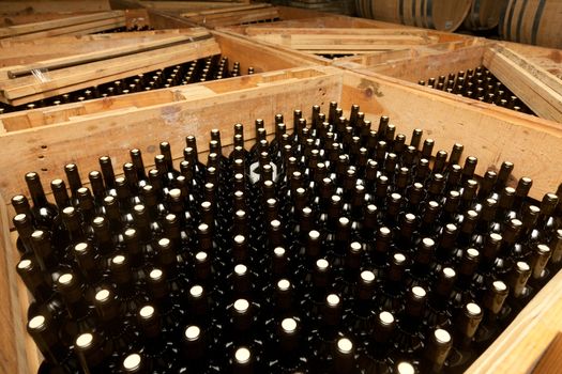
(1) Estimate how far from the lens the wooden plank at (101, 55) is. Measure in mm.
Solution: 1937 millimeters
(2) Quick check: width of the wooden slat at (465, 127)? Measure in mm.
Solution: 180 millimeters
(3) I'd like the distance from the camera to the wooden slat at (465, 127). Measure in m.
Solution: 1.443 meters
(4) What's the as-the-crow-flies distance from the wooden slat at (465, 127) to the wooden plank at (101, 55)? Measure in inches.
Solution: 59.2 inches
